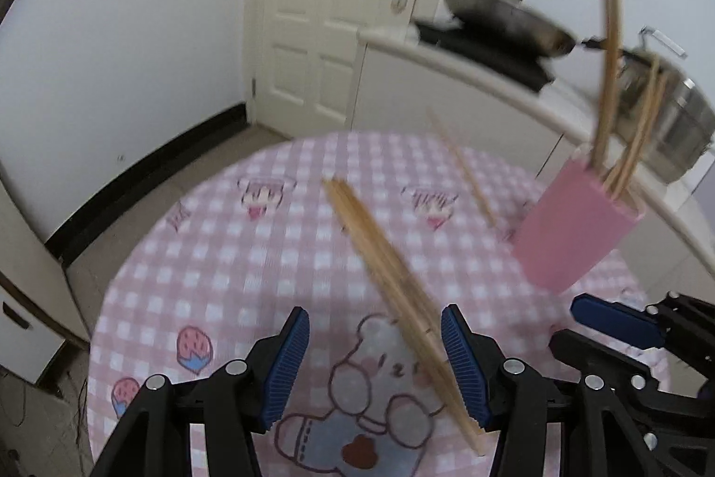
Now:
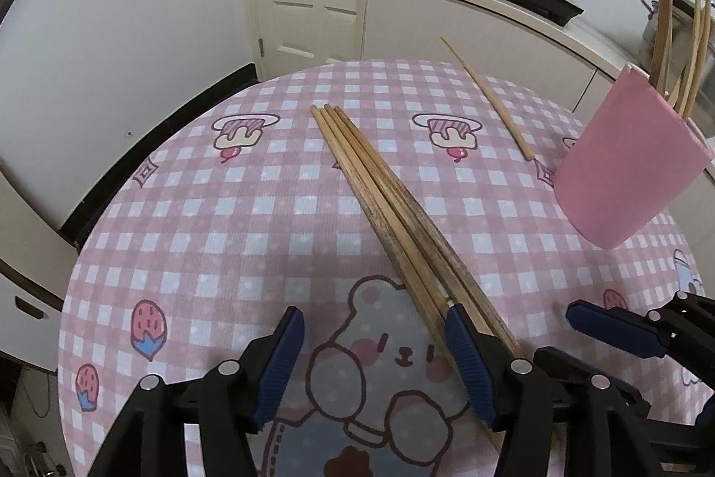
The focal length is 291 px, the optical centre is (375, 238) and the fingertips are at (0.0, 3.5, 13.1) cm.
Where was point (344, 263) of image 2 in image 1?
[353, 304]
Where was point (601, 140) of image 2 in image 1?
[550, 210]
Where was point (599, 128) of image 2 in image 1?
[548, 201]
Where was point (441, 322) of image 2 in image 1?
[422, 346]
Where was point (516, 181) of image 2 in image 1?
[481, 244]
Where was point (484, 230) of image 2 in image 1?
[454, 281]
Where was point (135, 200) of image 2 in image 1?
[172, 240]
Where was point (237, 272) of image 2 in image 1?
[272, 309]
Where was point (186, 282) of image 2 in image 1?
[229, 313]
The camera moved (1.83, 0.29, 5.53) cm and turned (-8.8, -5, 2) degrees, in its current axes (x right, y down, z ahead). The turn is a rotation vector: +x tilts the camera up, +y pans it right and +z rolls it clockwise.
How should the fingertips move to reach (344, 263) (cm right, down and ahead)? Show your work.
Match in image 1: (353, 304)
Lens distortion: small
With the camera's turn undone = (353, 304) rotated by (8.8, 5, -2) degrees = (380, 258)
Disparity in x = 380 - 344 = 36 px
Pixels from centre = 380 - 375 = 5 px
Depth = (focal length * move right - pixels from centre * move ahead) / disparity = (291 * 1.83 - 5 * 5.53) / 36 = (532.53 - 27.65) / 36 = 504.88 / 36 = 14.0 cm
Right of the camera = (x - centre x) * depth / focal length = (344 - 375) * 14.0 / 291 = -1.5 cm
Down from the camera = (y - centre y) * depth / focal length = (263 - 238) * 14.0 / 291 = 1.2 cm
From the fingertips = (right, down, depth) - fingertips = (-1.5, 1.2, 14.0) - (0.0, 3.5, 13.1) = (-1.5, -2.3, 0.9) cm
Is that point where the fingertips would close? no
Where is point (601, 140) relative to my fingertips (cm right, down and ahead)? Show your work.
Match in image 1: (550, 210)
Lens distortion: too large to triangulate
Depth ≈ 12.7 cm
Right of the camera ≈ 13.6 cm
Down from the camera ≈ -5.9 cm
From the fingertips = (right, down, depth) - fingertips = (13.6, -5.9, 12.7) - (0.0, 3.5, 13.1) = (13.6, -9.4, -0.4) cm
Is that point where the fingertips would close? no
